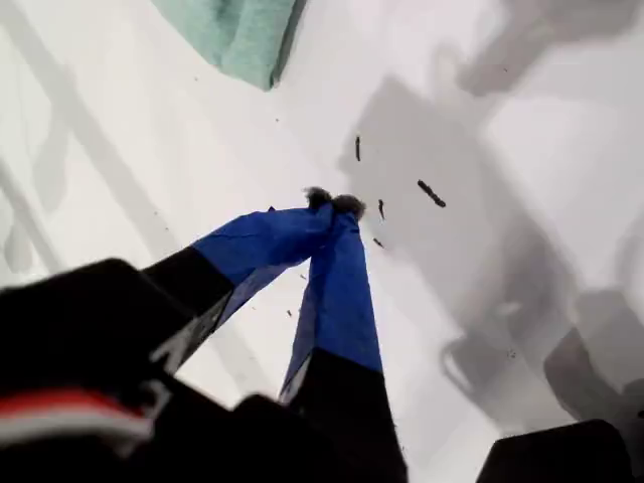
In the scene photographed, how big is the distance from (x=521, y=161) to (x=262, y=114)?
13.4 centimetres

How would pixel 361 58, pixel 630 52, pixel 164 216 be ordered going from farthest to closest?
pixel 164 216 > pixel 361 58 > pixel 630 52

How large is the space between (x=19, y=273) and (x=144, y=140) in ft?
0.869

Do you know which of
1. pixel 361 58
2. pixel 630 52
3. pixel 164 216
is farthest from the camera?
pixel 164 216

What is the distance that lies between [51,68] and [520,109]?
1.077 ft

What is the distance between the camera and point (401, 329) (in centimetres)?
24.7

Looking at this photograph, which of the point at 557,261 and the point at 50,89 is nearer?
the point at 557,261

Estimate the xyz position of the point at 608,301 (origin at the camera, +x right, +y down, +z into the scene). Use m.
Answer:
(0.110, 0.023, 0.189)

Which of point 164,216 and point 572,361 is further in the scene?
point 164,216

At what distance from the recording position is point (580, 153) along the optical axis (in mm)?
182

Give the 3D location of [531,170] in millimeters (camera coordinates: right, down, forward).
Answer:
(83, -28, 193)

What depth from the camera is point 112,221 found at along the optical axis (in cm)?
37.1

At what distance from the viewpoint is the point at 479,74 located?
194mm

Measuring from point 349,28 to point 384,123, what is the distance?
0.044m

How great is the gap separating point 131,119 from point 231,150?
0.089 meters

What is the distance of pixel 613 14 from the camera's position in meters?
0.165

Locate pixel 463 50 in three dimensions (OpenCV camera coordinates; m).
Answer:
(0.057, -0.075, 0.195)

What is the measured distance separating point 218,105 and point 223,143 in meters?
0.021

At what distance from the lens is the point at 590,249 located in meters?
0.188

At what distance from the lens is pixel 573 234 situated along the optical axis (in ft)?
0.625

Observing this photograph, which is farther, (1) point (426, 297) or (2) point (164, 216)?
(2) point (164, 216)

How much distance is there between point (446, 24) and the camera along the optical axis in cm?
19.6

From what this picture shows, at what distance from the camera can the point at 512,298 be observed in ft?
0.690
